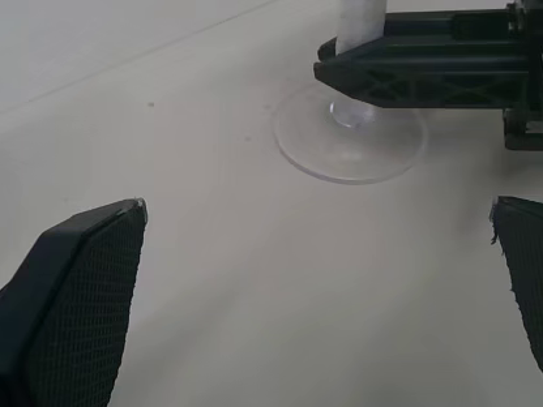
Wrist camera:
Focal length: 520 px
point column 413, row 65 camera distance (cm) ... 16.7
more distant of point column 430, row 138 / point column 530, row 101 ... point column 430, row 138
camera-to-point column 527, row 326 distance (cm) ... 9.0
est. distance point column 530, row 101 to point column 268, row 200 (cm) ... 9.7
farther from lens, point column 268, row 200 or point column 450, row 51 ... point column 268, row 200
